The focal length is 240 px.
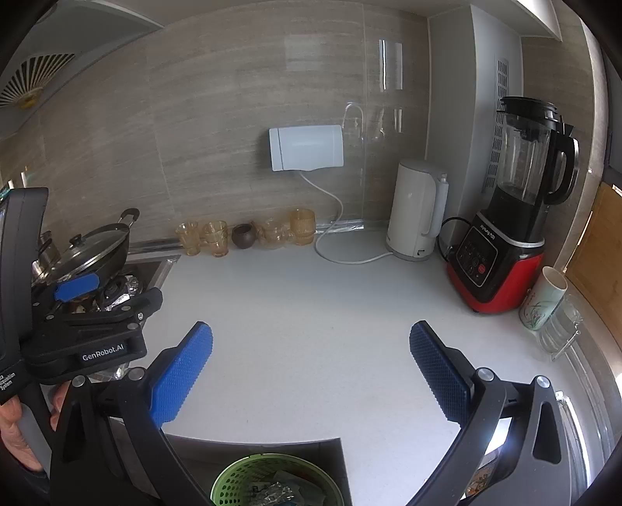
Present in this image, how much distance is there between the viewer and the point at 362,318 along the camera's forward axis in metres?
0.47

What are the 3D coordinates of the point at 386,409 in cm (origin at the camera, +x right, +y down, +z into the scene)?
(12.1, 24.4, 31.3)

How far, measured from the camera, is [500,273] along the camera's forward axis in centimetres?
38.4

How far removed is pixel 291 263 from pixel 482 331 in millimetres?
507

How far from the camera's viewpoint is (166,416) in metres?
0.06

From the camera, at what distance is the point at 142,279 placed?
577mm

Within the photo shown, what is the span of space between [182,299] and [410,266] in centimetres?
59.8

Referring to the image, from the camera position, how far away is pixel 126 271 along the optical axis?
0.54 metres

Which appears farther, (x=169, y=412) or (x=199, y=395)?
(x=199, y=395)

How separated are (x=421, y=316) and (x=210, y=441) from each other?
1.551 ft

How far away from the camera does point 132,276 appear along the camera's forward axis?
57.7cm

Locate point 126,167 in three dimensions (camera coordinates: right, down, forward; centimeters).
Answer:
(-57.5, -27.7, 54.6)

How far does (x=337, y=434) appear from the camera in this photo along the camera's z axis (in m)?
0.29

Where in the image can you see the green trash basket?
[237,479]

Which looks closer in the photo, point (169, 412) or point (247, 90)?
point (169, 412)

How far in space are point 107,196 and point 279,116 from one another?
635mm

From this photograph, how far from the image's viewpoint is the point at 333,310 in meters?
0.50

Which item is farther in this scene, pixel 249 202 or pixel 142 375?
pixel 249 202
